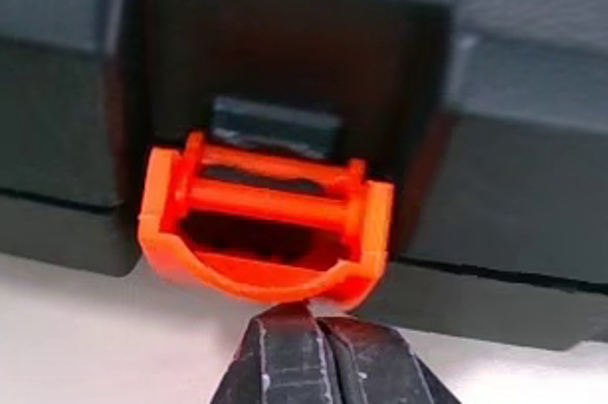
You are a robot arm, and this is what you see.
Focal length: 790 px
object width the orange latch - 0.015 meters
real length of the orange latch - 0.025 meters
